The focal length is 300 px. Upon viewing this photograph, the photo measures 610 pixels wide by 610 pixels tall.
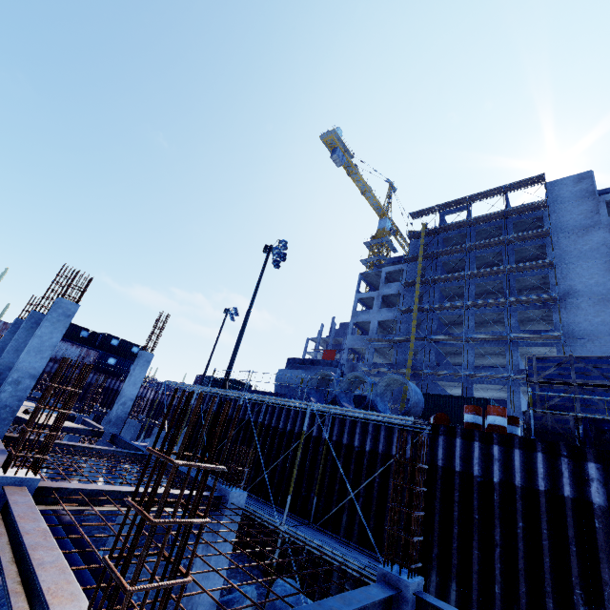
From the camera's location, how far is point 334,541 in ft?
31.8

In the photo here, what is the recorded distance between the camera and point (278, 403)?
1450cm

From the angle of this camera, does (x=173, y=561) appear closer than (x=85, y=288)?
Yes

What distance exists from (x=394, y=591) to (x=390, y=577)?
32 centimetres

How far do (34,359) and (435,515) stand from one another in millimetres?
12842

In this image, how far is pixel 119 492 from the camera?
21.6 feet

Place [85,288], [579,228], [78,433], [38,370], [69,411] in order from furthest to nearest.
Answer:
[579,228], [78,433], [85,288], [38,370], [69,411]

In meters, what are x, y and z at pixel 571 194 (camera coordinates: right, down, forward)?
(29.61, -12.24, 33.91)

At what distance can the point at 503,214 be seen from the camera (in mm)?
36938

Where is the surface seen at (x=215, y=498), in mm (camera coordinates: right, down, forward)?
(-2413, 5226, 8258)

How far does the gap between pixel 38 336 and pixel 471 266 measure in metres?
40.5

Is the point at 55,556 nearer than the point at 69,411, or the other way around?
the point at 55,556

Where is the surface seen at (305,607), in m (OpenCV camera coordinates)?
(0.01, 3.76, 3.79)

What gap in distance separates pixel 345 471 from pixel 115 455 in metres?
8.12

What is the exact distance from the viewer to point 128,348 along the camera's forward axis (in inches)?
1684

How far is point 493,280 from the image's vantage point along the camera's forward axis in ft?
115

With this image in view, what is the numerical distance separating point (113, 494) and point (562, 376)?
488 inches

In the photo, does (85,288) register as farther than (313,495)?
No

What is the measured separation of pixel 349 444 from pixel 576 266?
3297 centimetres

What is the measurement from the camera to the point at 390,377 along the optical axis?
12375mm

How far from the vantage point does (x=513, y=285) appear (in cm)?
3338

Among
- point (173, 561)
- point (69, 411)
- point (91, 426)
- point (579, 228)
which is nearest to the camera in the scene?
point (173, 561)

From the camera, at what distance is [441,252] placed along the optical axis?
39.6 meters
